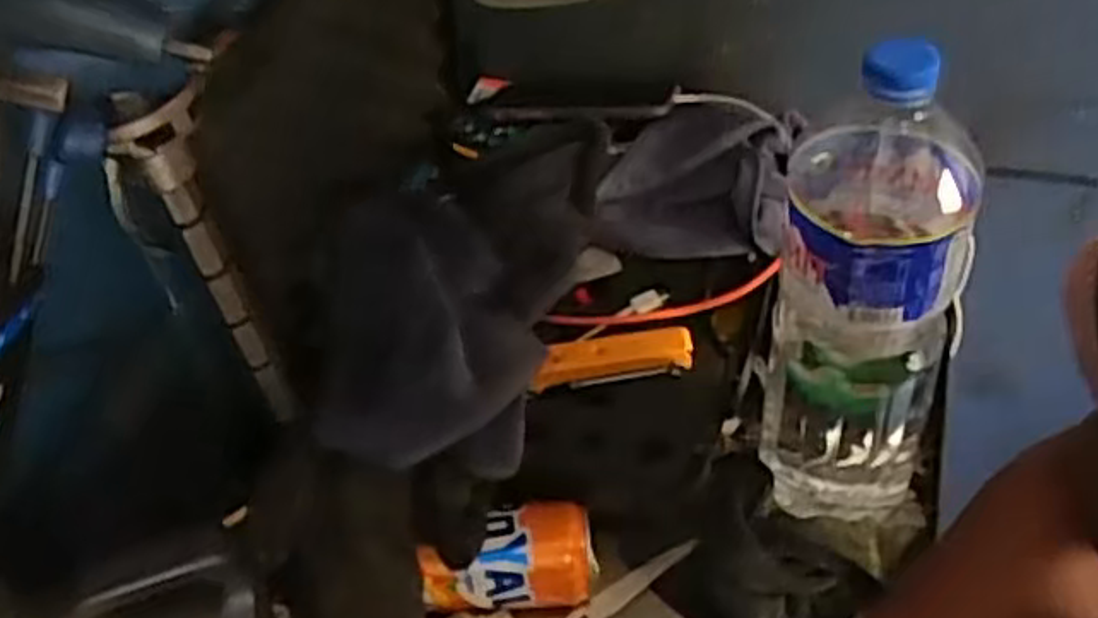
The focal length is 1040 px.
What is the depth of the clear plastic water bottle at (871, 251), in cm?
54.4
